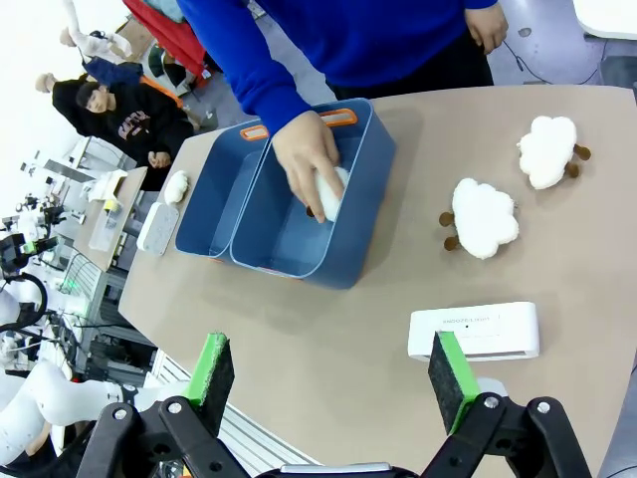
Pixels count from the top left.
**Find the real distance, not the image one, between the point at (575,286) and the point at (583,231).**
Somewhere around 2.6 in.

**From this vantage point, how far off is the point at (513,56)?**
54.3 in or so.

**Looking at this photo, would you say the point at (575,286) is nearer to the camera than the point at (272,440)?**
Yes

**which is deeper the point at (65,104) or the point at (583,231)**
The point at (65,104) is farther.

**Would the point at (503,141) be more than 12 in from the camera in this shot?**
Yes

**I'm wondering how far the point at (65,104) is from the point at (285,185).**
It's about 117.6 in.

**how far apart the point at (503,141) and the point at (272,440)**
Looks like 27.2 in.

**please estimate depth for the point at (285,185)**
About 24.7 in from the camera.

